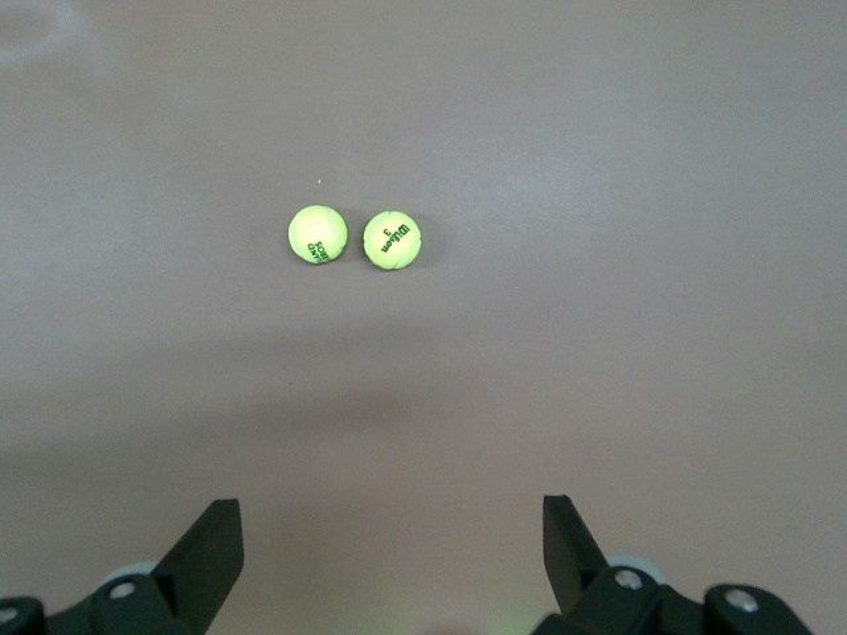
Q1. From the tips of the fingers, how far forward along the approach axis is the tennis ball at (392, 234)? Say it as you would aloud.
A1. Forty-three centimetres

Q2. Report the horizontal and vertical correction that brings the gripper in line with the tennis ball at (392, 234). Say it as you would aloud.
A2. Two centimetres left / eleven centimetres up

